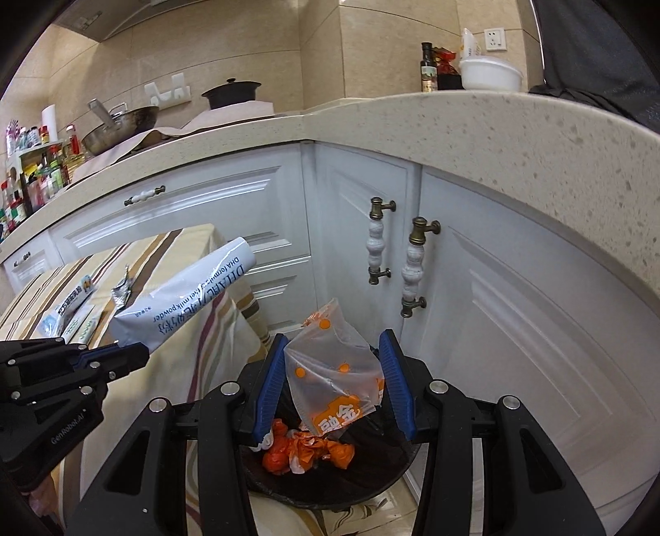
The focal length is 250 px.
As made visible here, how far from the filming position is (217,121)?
0.524 metres

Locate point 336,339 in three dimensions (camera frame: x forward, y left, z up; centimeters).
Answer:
(11.1, -0.1, -2.8)

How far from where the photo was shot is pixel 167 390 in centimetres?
17.8

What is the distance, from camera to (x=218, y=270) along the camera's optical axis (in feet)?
0.613

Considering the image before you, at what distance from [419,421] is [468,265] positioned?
0.172 metres

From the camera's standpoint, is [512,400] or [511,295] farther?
[511,295]

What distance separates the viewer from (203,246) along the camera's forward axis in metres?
0.359

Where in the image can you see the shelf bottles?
[37,177]

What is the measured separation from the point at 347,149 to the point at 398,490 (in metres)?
0.749

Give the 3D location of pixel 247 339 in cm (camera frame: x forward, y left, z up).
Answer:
(36.6, 13.2, -9.6)

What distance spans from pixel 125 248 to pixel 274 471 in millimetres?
513

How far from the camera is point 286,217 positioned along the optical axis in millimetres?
630

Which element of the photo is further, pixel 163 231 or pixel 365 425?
pixel 163 231

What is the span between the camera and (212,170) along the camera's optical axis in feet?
1.624

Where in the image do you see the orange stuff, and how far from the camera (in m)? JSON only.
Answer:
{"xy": [305, 452], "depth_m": 0.296}

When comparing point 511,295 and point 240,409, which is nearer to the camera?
point 240,409

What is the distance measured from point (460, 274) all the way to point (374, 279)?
0.451ft

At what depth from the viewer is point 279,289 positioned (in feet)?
2.430

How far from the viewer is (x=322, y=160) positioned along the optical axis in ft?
1.694
